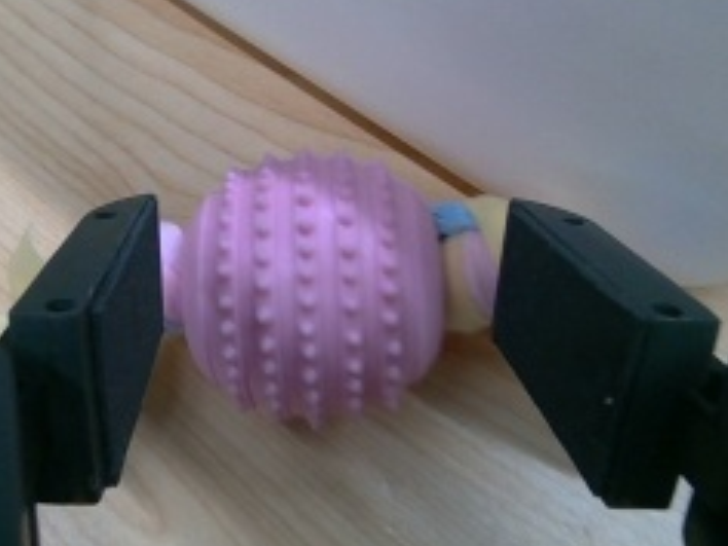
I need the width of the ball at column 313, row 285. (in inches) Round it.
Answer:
About 2 inches
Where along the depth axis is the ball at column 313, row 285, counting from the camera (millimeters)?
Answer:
About 122 millimeters
